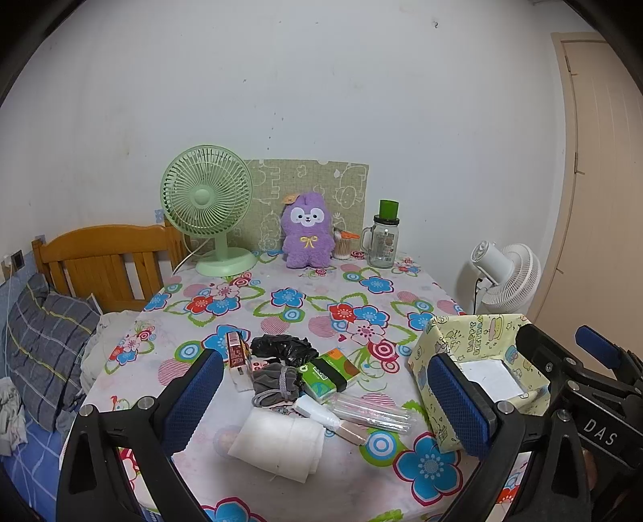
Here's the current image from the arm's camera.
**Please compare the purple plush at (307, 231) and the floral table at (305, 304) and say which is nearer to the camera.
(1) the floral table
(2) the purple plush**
1

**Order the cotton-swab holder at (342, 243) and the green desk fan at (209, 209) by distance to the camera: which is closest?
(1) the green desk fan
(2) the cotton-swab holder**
1

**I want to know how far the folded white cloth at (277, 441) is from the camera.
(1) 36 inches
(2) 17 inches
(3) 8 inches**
3

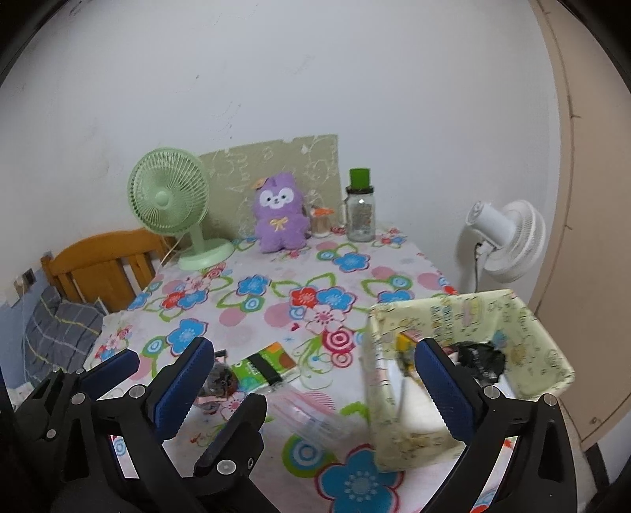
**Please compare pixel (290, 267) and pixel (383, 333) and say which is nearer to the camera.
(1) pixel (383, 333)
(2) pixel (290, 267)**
1

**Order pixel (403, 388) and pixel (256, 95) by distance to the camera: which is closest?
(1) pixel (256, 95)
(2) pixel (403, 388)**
2

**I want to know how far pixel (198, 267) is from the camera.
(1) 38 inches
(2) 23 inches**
2

